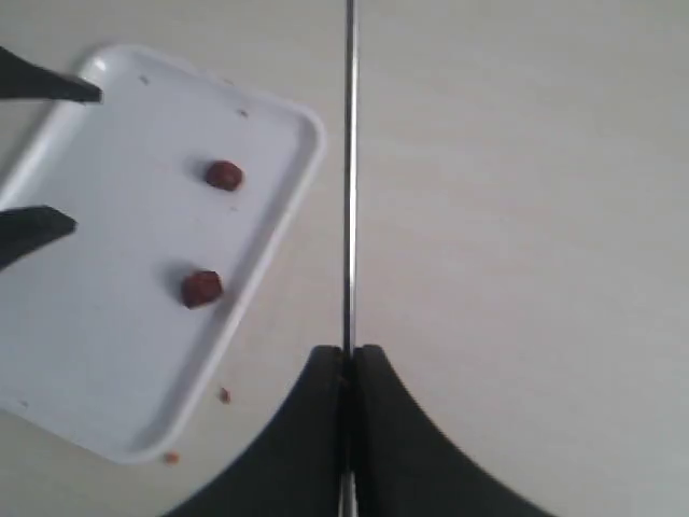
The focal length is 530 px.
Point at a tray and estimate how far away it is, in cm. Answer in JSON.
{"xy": [109, 361], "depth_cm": 34.0}
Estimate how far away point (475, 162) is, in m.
0.370
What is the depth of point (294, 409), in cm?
8.8
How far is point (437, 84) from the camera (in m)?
0.387
